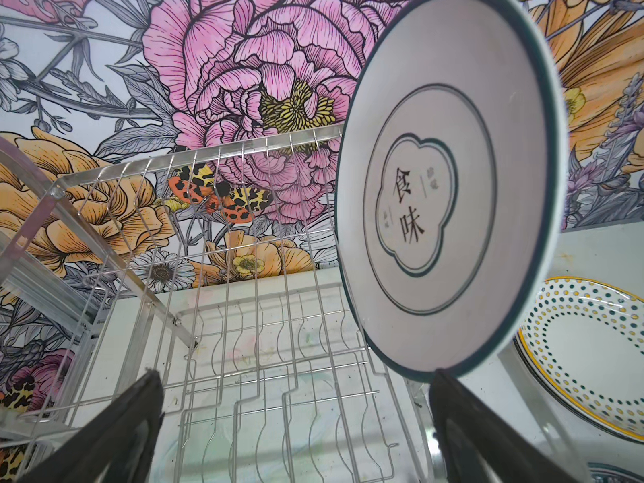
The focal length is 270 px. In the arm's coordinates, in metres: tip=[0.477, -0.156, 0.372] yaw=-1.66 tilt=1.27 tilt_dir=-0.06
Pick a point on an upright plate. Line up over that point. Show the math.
Upright plate: pixel (443, 125)
Going straight down, the gripper lands: below the image
Gap right in the image ~ 0.074 m
Gap up in the image ~ 0.090 m
Image right, in the arm's axes = (cos(yaw), sin(yaw)) = (cos(-1.66), sin(-1.66)) = (-0.089, -0.996)
Image up, in the arm's axes = (-sin(yaw), cos(yaw)) = (0.996, -0.089)
Move = gap right * image right + gap up * image up = 0.074 * (-0.089, -0.996) + 0.090 * (0.996, -0.089) = (0.083, -0.082) m
New position = tip + move = (0.477, -0.156) + (0.083, -0.082) = (0.560, -0.238) m
Distance to move = sqrt(0.083**2 + (-0.082)**2) = 0.117 m
Lined up before moving (within 0.02 m)? 0.117 >= 0.02, so no
